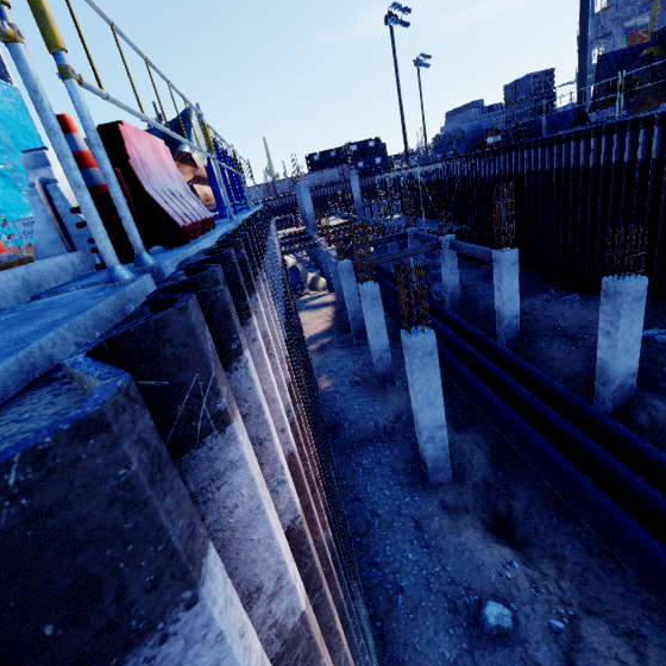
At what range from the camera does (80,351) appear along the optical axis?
29.3 inches

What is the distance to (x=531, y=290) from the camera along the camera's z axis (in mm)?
18224

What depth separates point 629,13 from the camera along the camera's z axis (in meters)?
35.6

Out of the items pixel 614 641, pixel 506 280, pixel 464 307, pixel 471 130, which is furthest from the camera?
pixel 471 130

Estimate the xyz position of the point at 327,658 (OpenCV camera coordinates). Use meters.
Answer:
(-0.02, 1.39, 1.57)

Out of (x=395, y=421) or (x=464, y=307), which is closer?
(x=395, y=421)

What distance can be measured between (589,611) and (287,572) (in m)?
8.45

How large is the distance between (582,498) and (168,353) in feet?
27.8

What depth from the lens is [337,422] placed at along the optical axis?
512 inches

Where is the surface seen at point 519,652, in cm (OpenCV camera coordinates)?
(311, 533, 612)

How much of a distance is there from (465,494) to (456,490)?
0.32 metres

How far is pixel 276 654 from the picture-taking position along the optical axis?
4.11ft

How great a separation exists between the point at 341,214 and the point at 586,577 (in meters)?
43.3

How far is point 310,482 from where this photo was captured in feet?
9.84

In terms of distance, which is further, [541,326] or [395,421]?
[541,326]

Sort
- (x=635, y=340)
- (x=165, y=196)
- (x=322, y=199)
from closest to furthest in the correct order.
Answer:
(x=165, y=196)
(x=635, y=340)
(x=322, y=199)

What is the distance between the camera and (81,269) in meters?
2.28

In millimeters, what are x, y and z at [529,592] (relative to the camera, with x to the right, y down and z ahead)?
(3767, 4975, 7068)

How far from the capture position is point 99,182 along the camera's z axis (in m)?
2.24

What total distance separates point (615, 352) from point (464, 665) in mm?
7535

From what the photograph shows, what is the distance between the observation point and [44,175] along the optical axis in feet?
8.99

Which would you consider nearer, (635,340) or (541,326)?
(635,340)

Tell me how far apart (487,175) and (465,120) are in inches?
430
